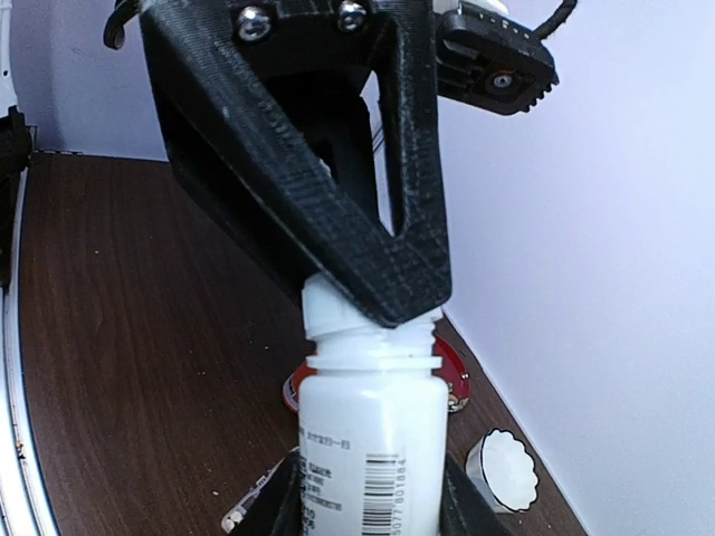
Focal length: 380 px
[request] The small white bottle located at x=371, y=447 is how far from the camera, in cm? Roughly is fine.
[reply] around 6 cm
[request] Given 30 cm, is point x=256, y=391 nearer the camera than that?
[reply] no
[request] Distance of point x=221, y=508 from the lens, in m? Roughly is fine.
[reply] around 0.29 m
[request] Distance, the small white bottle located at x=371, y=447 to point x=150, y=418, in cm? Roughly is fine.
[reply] around 34 cm
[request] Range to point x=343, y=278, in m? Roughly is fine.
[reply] around 0.07 m
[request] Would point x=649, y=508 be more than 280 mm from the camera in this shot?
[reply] yes
